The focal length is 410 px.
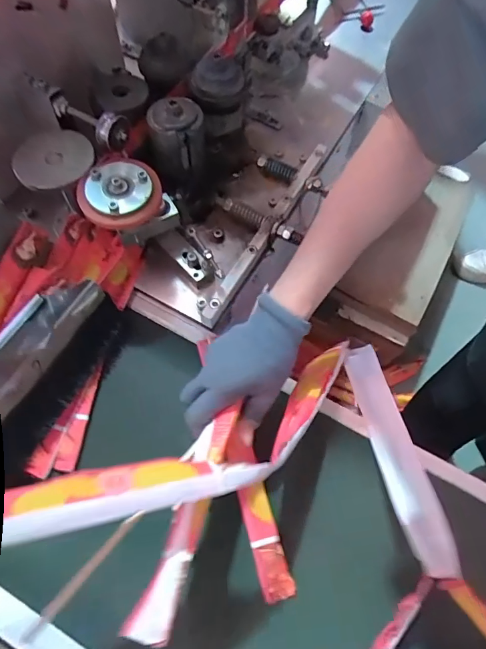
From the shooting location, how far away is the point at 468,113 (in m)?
0.285

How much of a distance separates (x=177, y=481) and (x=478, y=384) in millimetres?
534

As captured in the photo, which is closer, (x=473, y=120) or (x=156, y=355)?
(x=473, y=120)

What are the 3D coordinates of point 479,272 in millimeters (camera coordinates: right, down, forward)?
(718, -157, 1246)

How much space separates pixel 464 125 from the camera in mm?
292

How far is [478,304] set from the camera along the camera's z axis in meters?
1.255

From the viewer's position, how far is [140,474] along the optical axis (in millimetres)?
287

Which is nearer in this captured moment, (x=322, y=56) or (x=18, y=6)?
(x=18, y=6)

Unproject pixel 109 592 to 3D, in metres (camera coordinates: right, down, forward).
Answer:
(-0.129, 0.260, 0.406)

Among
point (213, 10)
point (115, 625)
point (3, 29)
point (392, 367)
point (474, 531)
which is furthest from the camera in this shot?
point (392, 367)

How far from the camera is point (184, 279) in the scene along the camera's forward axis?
1.719 feet

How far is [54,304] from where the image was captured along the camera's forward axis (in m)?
0.418

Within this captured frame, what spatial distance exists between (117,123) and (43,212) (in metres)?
0.189

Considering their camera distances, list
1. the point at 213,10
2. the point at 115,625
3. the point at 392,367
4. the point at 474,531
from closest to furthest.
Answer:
the point at 115,625 → the point at 213,10 → the point at 474,531 → the point at 392,367

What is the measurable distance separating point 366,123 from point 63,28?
0.483 m

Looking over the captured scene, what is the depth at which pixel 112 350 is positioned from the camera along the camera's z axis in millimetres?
474

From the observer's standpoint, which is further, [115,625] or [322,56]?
[322,56]

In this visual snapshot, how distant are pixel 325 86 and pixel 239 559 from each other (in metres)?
0.706

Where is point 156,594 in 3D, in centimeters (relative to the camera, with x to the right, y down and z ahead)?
(-5.9, 18.4, 28.5)

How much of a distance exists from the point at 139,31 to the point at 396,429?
0.816 m

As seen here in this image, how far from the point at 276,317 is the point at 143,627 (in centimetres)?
24.5

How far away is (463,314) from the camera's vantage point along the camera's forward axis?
126.0cm

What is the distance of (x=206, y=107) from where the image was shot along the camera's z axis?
1.654 ft
